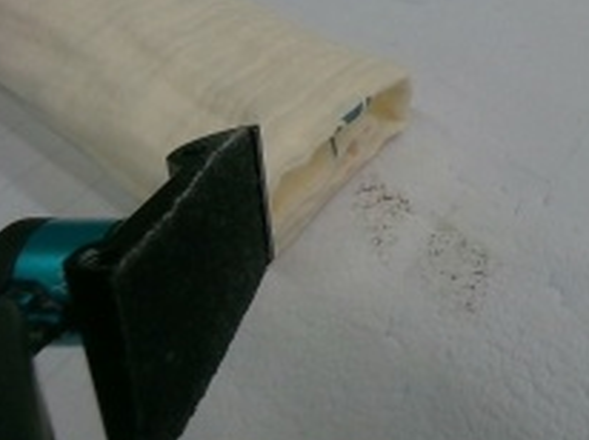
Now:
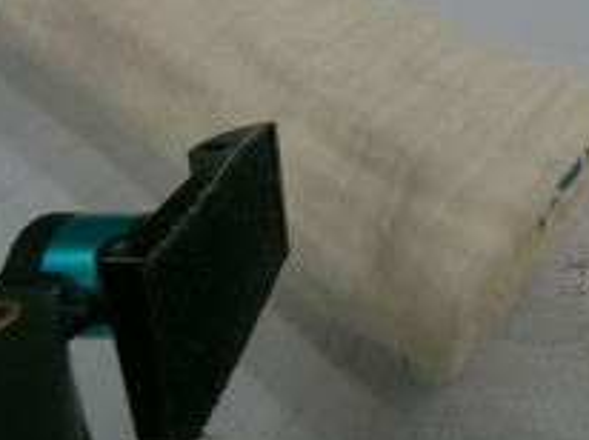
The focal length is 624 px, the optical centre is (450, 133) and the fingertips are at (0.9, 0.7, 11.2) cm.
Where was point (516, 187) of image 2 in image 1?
[314, 118]
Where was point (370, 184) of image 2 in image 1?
[214, 122]
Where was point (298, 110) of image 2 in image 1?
[166, 74]
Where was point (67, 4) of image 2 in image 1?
out of view
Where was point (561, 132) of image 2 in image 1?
[351, 86]
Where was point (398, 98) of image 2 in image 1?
[242, 67]
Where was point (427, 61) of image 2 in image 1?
[264, 43]
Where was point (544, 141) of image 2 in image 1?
[338, 91]
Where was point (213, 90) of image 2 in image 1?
[99, 59]
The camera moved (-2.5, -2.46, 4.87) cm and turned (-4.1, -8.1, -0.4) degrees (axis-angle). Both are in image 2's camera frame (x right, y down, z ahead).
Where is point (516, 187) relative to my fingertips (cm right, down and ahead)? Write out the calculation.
Match in image 1: (314, 118)
Lens distortion: small
Without the rotation = (314, 118) rotated by (4.1, 8.1, 0.4) degrees = (404, 73)
Shift in y = 73 - 187 = -114 px
Pixels from centre = 73 - 133 = -60 px
Depth = (focal length × move down - pixels from centre × move ahead) / shift = (624 × (-2.46) - (-60) × 4.87) / (-114) = (-1535.04 - (-292.2)) / (-114) = -1242.84 / (-114) = 10.9 cm
Right of the camera = (x - centre x) × depth / focal length = (516 - 450) × 10.9 / 624 = 1.2 cm
Down from the camera = (y - centre y) × depth / focal length = (187 - 133) × 10.9 / 624 = 0.9 cm
Offset = (right, down, depth) - fingertips = (1.2, 0.9, 10.9) - (0.9, 0.7, 11.2) = (0.3, 0.2, -0.3) cm
Between the fingers? yes
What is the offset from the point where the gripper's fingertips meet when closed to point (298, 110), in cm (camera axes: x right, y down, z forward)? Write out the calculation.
Match in image 1: (166, 74)
Lens distortion: small
Without the rotation = (166, 74) rotated by (4.1, 8.1, 0.4) degrees = (265, 31)
Shift in y = 31 - 110 = -79 px
Pixels from centre = 31 - 133 = -102 px
Depth = (focal length × move down - pixels from centre × move ahead) / shift = (624 × (-2.46) - (-102) × 4.87) / (-79) = (-1535.04 - (-496.74)) / (-79) = -1038.3 / (-79) = 13.1 cm
Right of the camera = (x - centre x) × depth / focal length = (298 - 450) × 13.1 / 624 = -3.2 cm
Down from the camera = (y - centre y) × depth / focal length = (110 - 133) × 13.1 / 624 = -0.5 cm
Offset = (right, down, depth) - fingertips = (-3.2, -0.5, 13.1) - (0.9, 0.7, 11.2) = (-4.1, -1.2, 1.9) cm
Between the fingers? no
